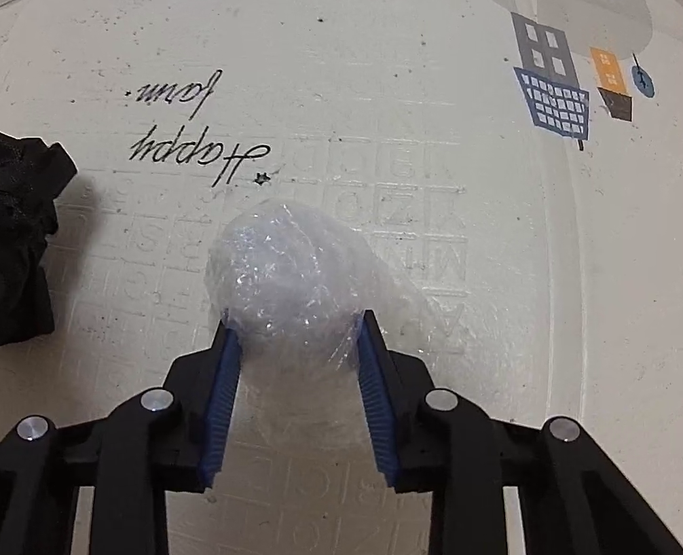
Q: Does the spot at 44,209 appear deeper in the image than the spot at 582,60?
[A] No
[B] Yes
A: A
Q: Please tell me whether the spot at 132,240 or the spot at 348,491 is farther from the camera.
[A] the spot at 348,491
[B] the spot at 132,240
A: B
Q: Give me the depth of the spot at 316,337.
[A] 124 millimetres
[B] 76 millimetres
A: A
Q: How far is the spot at 375,191 from where the picture was taken?
[A] 366 millimetres
[B] 194 millimetres
[C] 691 millimetres
A: B
